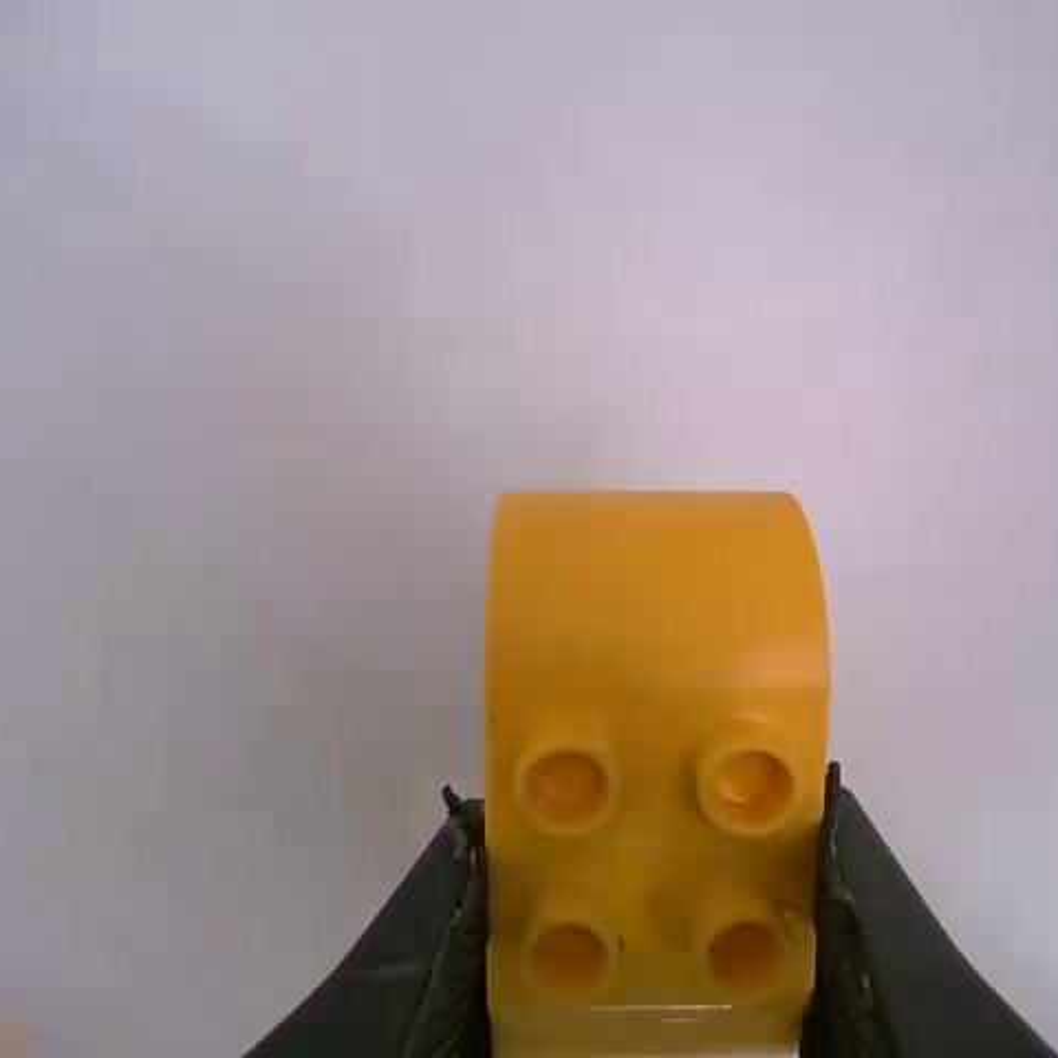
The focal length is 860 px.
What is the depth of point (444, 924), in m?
0.068
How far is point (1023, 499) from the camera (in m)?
0.176
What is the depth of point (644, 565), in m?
0.086
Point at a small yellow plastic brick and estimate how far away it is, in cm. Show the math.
Location: (657, 706)
Edges: (486, 775), (823, 775)
Size in pixels = 823 − 486 = 337 px
Real size ≈ 3.2 cm
Distance = focal length × real size ÷ size in pixels = 860 × 3.2 ÷ 337 = 8.2 cm
